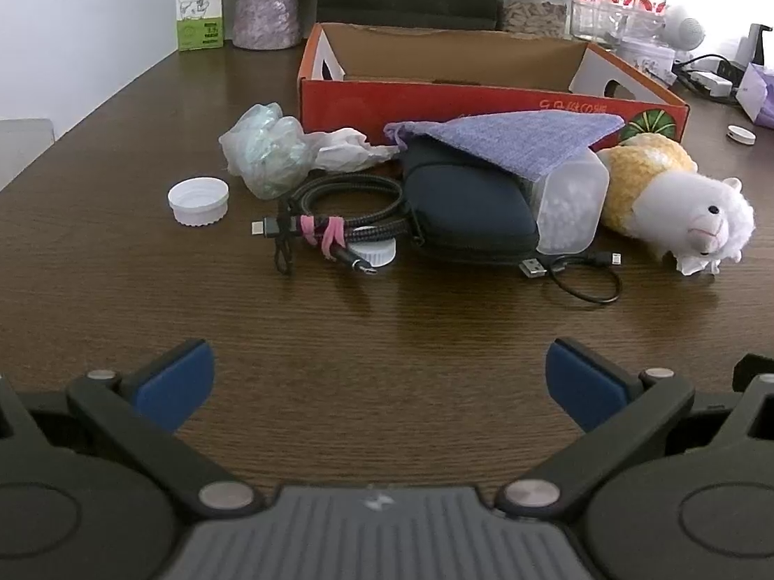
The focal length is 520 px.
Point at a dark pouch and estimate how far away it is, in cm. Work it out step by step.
Position in the image: (473, 214)
Edge pixels: (406, 200), (526, 200)
Apparent size = 526 − 406 = 120 px
True size ≈ 6.7 cm
Distance = focal length × true size ÷ apparent size = 520 × 6.7 ÷ 120 = 29.0 cm
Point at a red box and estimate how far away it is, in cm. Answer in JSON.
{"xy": [356, 85], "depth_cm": 37.0}
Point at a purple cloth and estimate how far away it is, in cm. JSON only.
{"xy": [526, 145], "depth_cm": 29.1}
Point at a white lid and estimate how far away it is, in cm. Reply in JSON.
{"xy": [196, 196], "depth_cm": 33.0}
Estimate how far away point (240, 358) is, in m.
0.238
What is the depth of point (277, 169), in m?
0.344
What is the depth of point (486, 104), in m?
0.380
